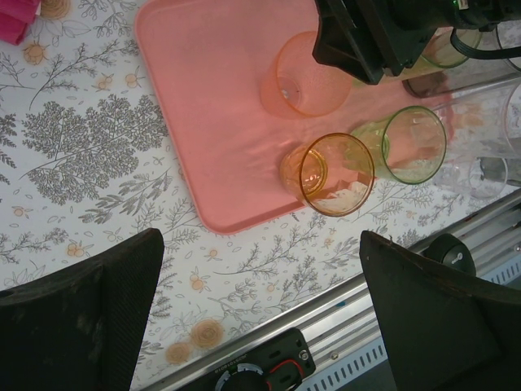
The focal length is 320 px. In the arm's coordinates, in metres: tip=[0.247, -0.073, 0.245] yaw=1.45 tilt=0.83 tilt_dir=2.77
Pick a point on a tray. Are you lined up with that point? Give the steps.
Tray: pixel (212, 98)
Spot straight below the gripper: (211, 198)
Offset right in the image ≈ 0.001 m
Offset up in the image ≈ 0.116 m
Image right, in the arm's axes = (cos(yaw), sin(yaw)) = (cos(1.45), sin(1.45)) = (0.121, 0.993)
Image up, in the arm's axes = (-sin(yaw), cos(yaw)) = (-0.993, 0.121)
Move = offset right × image right + offset up × image up = 0.001 × (0.121, 0.993) + 0.116 × (-0.993, 0.121) = (-0.115, 0.015) m
New position = tip + move = (0.247, -0.073) + (-0.115, 0.015) = (0.132, -0.058) m
Distance to move = √((-0.115)² + 0.015²) = 0.116 m
Lined up (within 0.02 m)? 0.116 ≥ 0.02, so no
